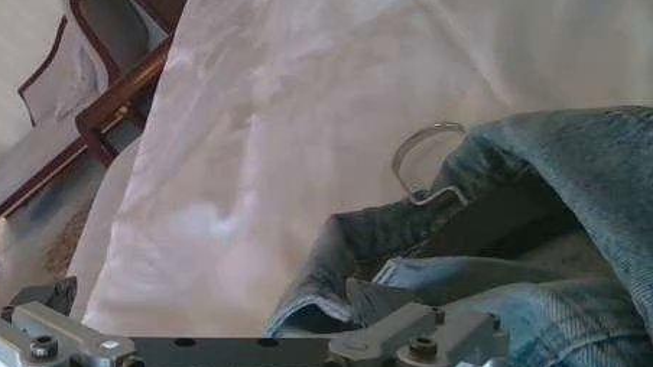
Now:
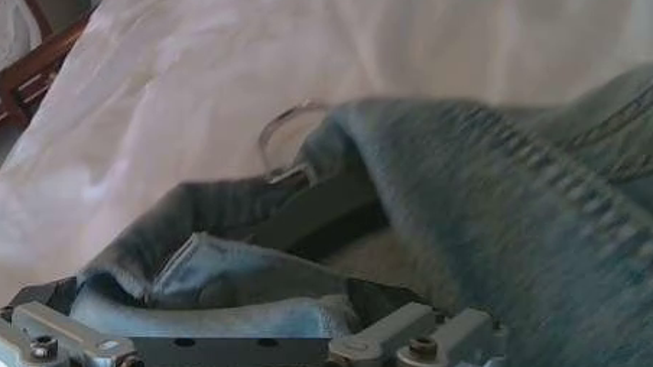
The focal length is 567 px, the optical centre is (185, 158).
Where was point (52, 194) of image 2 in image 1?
[181, 231]
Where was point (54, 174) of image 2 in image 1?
[178, 212]
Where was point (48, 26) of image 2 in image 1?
[113, 62]
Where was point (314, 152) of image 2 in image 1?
[456, 172]
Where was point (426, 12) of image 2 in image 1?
[544, 21]
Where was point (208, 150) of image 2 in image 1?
[338, 178]
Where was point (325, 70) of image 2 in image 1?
[445, 89]
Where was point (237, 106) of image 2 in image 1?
[358, 132]
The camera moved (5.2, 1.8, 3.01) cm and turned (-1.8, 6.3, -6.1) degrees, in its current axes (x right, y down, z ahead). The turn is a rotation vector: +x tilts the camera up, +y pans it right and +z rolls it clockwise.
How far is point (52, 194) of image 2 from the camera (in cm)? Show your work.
Same point in image 1: (181, 231)
Lens distortion: small
With the camera's turn undone = (181, 231) rotated by (1.8, -6.3, 6.1) degrees = (112, 209)
Parallax in x = 112 − 52 = 60 px
Pixels from centre = 112 − 185 = -73 px
Depth = (focal length × move right − pixels from centre × move ahead) ÷ parallax = (567 × 5.2 − (-73) × 3.01) ÷ 60 = (2948.4 − (-219.73)) ÷ 60 = 3168.13 ÷ 60 = 52.8 cm
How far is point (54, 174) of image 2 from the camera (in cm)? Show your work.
Same point in image 1: (178, 212)
Lens distortion: small
With the camera's turn undone = (178, 212) rotated by (1.8, -6.3, 6.1) degrees = (111, 190)
Parallax in x = 111 − 54 = 57 px
Pixels from centre = 111 − 185 = -74 px
Depth = (focal length × move right − pixels from centre × move ahead) ÷ parallax = (567 × 5.2 − (-74) × 3.01) ÷ 57 = (2948.4 − (-222.74)) ÷ 57 = 3171.14 ÷ 57 = 55.6 cm
